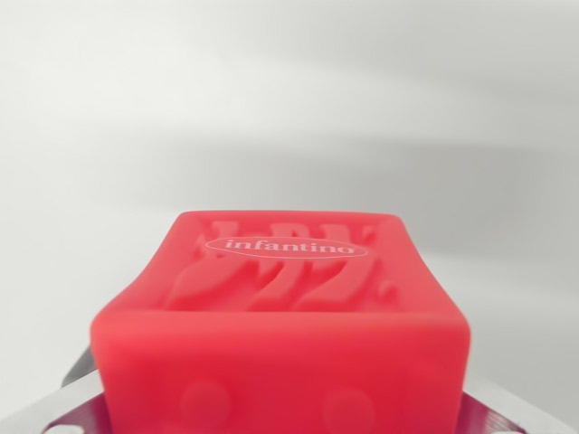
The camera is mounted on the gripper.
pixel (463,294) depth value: 252 mm
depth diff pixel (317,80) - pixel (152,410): 147 mm
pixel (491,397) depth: 87 mm
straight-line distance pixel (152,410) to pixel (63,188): 195 mm
